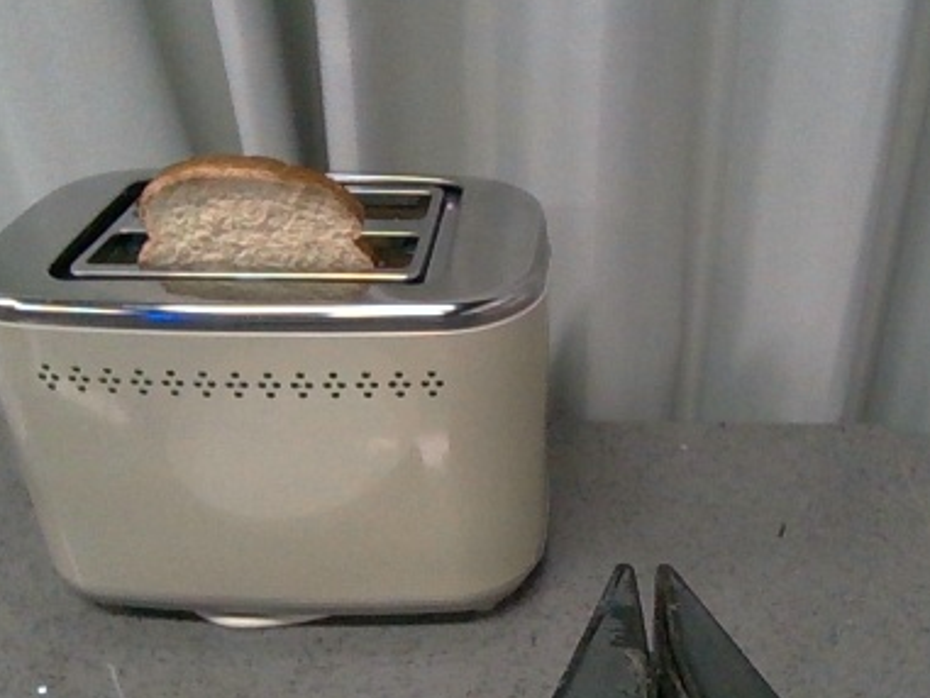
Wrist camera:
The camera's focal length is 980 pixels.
### Give me a length estimate for the bread. A rough figure will do.
0.09 m

### the bread, width
A rough figure will do.
0.05 m

### How far away does the bread sit from the point where this was shot? A rough figure will do.
0.40 m

### What distance is the toaster from the camera at? A rough figure will do.
0.42 m

